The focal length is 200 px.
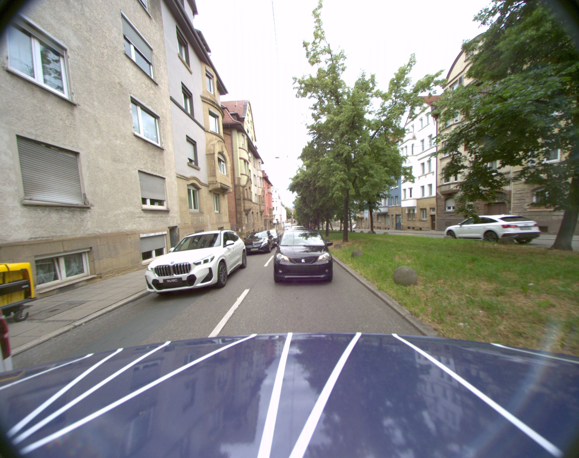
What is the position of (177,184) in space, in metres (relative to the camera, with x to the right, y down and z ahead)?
(-6.56, -2.72, 11.77)

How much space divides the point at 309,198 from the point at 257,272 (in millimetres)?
12734

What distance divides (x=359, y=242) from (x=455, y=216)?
541 cm

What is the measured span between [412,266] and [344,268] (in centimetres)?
211

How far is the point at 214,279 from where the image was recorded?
514 cm

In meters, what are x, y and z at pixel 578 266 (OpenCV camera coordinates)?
(6.87, 0.84, 4.86)

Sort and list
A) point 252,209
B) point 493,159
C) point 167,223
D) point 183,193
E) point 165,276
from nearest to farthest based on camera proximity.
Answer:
point 165,276 → point 493,159 → point 167,223 → point 183,193 → point 252,209

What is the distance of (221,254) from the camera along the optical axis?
238 inches

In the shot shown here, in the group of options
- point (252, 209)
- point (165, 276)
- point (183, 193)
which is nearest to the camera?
point (165, 276)

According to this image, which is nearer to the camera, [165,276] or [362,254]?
[165,276]

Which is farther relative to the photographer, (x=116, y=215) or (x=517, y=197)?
(x=517, y=197)

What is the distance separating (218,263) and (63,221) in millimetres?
4801

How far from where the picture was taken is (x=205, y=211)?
50.1 feet

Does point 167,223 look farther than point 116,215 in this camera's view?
Yes

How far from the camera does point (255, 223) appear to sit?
108 feet

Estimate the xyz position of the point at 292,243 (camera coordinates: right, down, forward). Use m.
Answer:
(0.07, 0.46, 7.31)

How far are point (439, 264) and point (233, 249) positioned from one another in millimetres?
6392

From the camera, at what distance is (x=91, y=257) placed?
6.58 m

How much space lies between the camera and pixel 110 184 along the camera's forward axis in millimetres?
7496

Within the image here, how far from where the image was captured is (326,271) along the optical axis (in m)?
5.37

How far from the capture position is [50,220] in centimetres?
562

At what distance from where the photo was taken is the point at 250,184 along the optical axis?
90.8ft

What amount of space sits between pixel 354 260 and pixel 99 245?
908 cm
